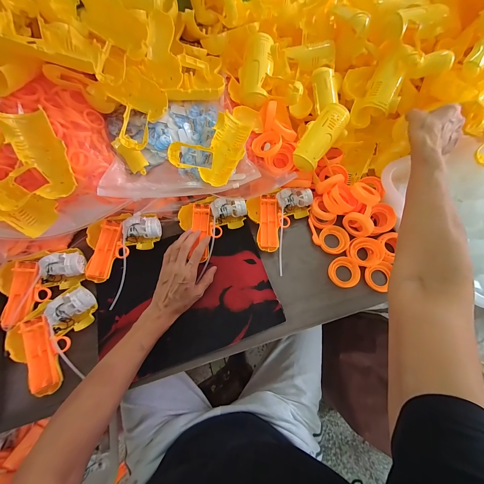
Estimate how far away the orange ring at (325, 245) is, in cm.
47.4
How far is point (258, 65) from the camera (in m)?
0.438
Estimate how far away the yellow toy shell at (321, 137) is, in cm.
43.7
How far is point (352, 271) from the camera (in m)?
0.446
